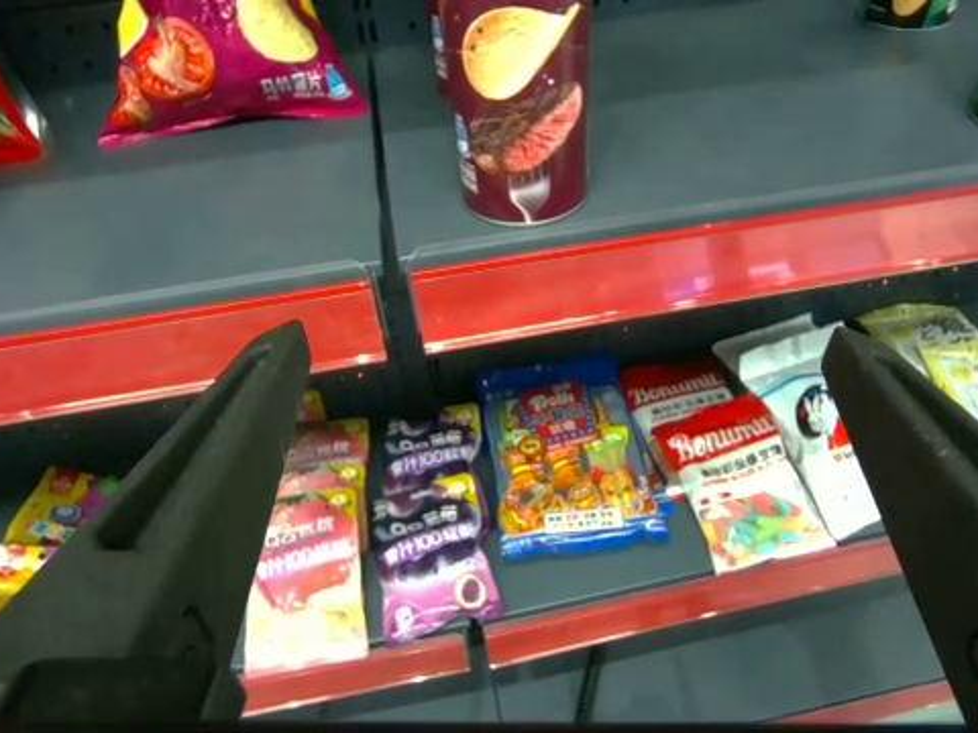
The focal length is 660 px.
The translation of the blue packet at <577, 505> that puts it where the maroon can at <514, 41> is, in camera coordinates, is 5.3 cm left, 26.0 cm up and 38.2 cm back.
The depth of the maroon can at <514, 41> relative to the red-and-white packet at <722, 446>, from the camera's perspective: closer.
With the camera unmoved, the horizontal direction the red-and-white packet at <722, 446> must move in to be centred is left.
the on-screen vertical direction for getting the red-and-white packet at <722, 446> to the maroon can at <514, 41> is up
